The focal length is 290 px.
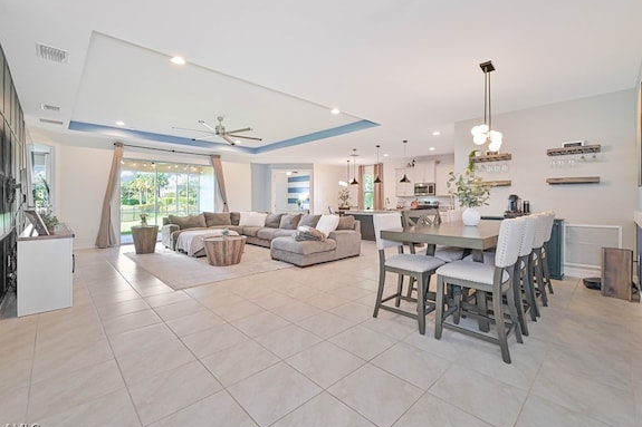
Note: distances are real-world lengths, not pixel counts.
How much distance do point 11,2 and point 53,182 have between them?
19.2 feet

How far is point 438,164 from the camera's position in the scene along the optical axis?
31.6 feet

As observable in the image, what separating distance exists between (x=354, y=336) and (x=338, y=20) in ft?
8.77

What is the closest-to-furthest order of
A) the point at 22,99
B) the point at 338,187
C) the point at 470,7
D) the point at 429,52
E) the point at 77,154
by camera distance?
the point at 470,7 → the point at 429,52 → the point at 22,99 → the point at 77,154 → the point at 338,187

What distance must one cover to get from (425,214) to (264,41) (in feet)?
8.58

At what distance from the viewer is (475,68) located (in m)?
3.29

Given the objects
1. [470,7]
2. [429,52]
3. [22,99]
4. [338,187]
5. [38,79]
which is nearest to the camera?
[470,7]

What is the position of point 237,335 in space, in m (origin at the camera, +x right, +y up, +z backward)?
(-0.72, -1.05, -2.58)

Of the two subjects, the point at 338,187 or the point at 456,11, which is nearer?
the point at 456,11

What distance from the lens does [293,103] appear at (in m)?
5.02

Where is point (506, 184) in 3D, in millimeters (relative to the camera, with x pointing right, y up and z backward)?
(3106, 497, -4940)

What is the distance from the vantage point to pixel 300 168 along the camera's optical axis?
11.7 metres

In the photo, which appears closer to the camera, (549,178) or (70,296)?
(70,296)

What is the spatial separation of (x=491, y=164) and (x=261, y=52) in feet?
13.9

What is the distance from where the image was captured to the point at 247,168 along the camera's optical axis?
10107 millimetres

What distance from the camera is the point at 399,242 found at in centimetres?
303

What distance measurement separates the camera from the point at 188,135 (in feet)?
24.8

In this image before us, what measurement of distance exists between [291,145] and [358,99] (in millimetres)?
4025

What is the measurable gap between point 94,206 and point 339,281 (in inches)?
268

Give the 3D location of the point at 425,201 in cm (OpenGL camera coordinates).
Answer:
(362, 45, -1018)

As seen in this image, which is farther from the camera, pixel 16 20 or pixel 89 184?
pixel 89 184

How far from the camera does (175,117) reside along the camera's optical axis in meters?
5.85

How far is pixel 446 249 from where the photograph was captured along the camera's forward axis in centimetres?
365
